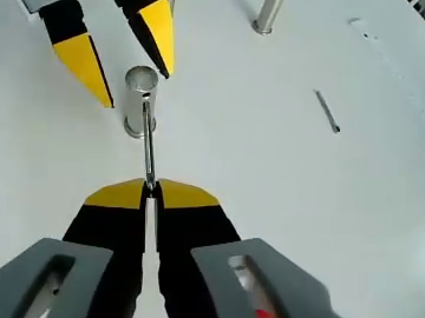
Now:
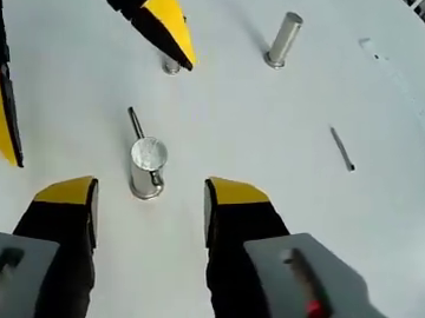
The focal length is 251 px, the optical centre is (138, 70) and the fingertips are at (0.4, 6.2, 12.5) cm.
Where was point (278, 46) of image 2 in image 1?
[265, 14]
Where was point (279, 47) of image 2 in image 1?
[266, 15]
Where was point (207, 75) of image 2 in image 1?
[198, 42]
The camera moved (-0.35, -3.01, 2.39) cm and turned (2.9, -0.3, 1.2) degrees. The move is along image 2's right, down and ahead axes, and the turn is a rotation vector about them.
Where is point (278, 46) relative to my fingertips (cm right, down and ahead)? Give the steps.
In image 1: (265, 14)
Lens distortion: too large to triangulate
Depth by eye ≈ 24.0 cm
Right of the camera ≈ 15.0 cm
Down from the camera ≈ -2.6 cm
Offset = (right, down, depth) - fingertips = (15.0, -2.6, 24.0) - (0.4, 6.2, 12.5) = (14.6, -8.8, 11.5) cm
Between the fingers? no
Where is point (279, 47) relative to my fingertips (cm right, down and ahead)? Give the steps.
In image 1: (266, 15)
Lens distortion: too large to triangulate
Depth by eye ≈ 23.9 cm
Right of the camera ≈ 15.1 cm
Down from the camera ≈ -2.5 cm
Offset = (right, down, depth) - fingertips = (15.1, -2.5, 23.9) - (0.4, 6.2, 12.5) = (14.7, -8.7, 11.4) cm
Between the fingers? no
